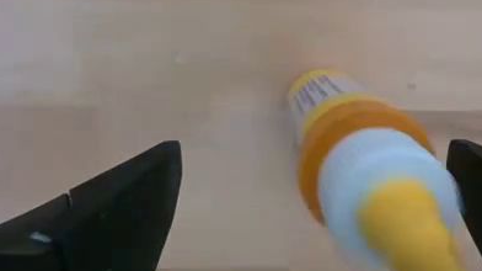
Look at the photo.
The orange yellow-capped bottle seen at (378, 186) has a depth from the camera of 8 cm.
